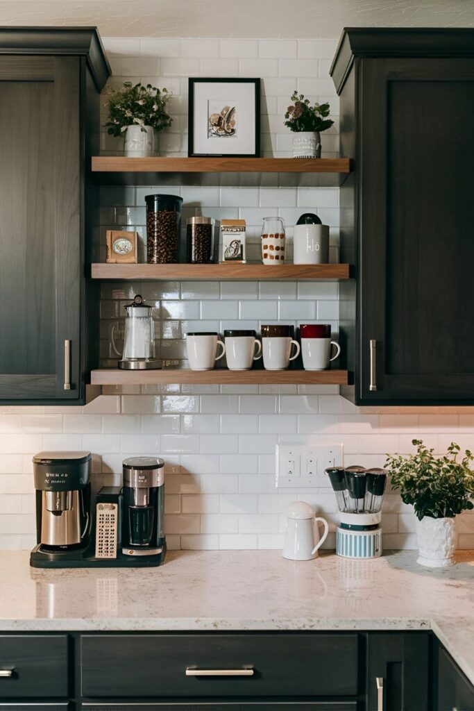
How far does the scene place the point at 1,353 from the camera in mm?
2016

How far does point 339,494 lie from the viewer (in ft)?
7.43

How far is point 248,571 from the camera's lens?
2125 mm

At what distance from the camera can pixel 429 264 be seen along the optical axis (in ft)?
6.59

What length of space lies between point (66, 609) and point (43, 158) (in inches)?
50.3

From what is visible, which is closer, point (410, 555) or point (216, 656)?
point (216, 656)

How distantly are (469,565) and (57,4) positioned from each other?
7.16 feet

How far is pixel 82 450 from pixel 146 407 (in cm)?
27

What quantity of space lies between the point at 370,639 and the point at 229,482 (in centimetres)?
76

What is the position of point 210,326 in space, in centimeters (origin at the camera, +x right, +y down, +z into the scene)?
(-9, -10, 237)

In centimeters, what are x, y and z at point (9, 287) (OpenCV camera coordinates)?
(-67, -20, 201)

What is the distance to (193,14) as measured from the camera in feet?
7.09

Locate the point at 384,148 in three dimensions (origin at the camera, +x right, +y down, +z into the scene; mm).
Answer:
(433, -607, 2006)

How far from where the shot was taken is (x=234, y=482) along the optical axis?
2.36 meters

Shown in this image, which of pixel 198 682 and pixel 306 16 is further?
pixel 306 16

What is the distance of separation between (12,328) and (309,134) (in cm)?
110

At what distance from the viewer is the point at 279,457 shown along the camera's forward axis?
2.35 metres

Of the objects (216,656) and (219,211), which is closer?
(216,656)

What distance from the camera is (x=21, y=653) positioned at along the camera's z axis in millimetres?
1758

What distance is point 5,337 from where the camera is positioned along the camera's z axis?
202cm

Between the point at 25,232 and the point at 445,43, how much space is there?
4.44 feet
